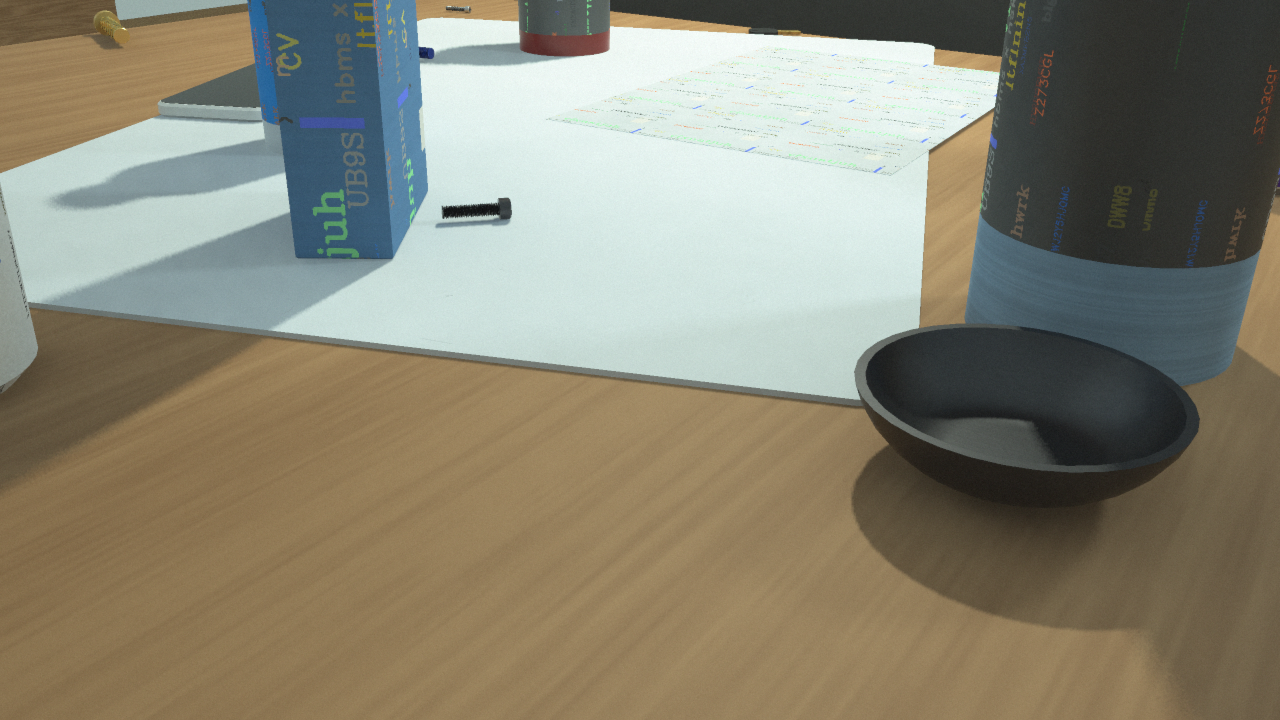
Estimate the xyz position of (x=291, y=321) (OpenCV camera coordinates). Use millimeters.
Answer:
(-120, -13, 393)

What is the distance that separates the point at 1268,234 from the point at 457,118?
1.388 ft

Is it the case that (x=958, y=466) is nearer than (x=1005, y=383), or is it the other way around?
(x=958, y=466)

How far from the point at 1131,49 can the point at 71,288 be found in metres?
0.364

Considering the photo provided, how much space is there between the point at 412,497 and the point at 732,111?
0.450 m

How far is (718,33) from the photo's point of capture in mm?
949

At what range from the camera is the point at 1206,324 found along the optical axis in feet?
1.164

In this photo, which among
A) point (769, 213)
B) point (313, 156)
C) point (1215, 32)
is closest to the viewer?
point (1215, 32)

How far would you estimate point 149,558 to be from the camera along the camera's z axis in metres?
0.270

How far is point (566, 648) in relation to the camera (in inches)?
9.56

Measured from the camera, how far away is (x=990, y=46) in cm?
103.8

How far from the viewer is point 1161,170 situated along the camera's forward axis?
13.05 inches

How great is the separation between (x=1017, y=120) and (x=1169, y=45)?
5.0 centimetres

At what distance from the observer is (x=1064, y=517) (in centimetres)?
29.2

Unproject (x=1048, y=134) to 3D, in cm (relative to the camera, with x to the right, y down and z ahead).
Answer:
(12.3, -6.8, 34.6)

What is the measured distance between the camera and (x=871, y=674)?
0.237 m

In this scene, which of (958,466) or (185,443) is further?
(185,443)
